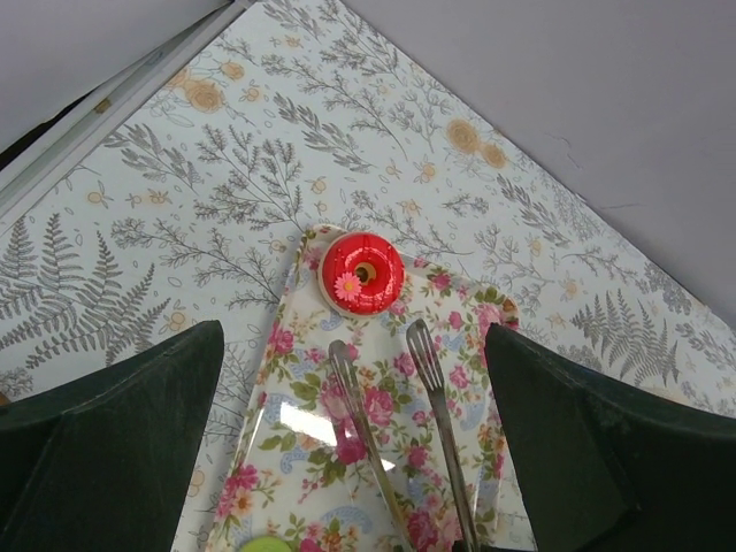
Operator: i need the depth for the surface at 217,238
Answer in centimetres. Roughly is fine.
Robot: 35
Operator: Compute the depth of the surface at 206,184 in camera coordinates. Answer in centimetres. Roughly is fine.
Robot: 36
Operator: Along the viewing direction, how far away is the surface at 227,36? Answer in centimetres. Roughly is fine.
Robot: 40
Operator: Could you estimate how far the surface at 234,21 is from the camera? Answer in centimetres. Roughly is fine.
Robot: 40
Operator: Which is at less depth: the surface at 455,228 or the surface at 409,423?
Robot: surface at 409,423
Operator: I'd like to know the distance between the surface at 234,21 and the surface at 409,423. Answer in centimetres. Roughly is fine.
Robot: 38
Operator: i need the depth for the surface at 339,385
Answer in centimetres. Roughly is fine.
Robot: 35
